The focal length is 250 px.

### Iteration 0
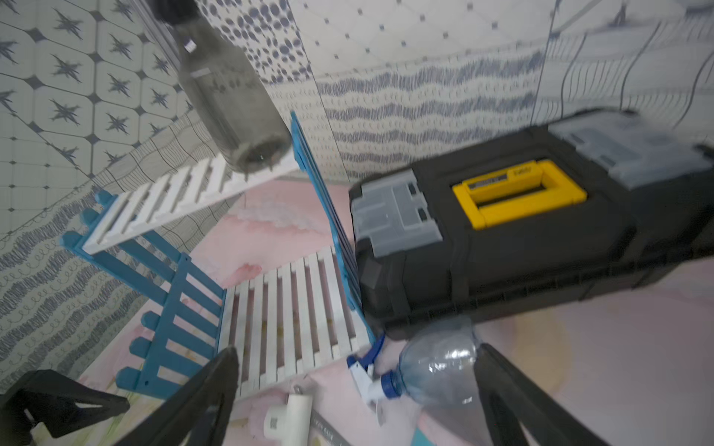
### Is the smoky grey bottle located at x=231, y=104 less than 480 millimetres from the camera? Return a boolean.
true

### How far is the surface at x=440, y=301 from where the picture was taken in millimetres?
300 millimetres

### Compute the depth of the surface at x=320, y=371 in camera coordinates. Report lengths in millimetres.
399 millimetres

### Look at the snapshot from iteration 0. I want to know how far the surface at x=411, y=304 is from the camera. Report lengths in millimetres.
298 millimetres


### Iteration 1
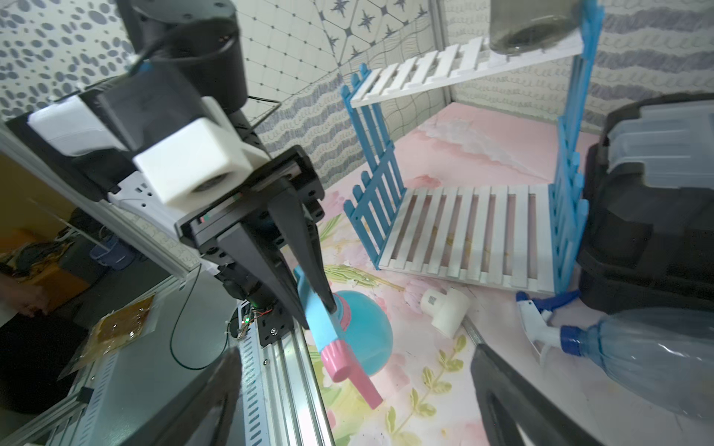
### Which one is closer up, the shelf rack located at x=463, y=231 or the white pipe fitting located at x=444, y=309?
the white pipe fitting

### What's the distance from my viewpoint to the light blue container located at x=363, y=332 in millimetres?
189 millimetres

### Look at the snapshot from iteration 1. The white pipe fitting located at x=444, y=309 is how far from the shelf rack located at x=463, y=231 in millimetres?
157 millimetres

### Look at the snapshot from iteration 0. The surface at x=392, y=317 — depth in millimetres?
308 millimetres

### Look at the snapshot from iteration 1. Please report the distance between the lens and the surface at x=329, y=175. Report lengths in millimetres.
833 millimetres

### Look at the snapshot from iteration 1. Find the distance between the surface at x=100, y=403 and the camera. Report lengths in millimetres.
558 millimetres

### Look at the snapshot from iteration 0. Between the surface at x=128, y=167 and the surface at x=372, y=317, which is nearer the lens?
the surface at x=372, y=317

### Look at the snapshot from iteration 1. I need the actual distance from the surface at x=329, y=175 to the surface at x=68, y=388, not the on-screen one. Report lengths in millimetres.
852 millimetres

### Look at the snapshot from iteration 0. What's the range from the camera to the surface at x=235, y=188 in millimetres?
293 millimetres

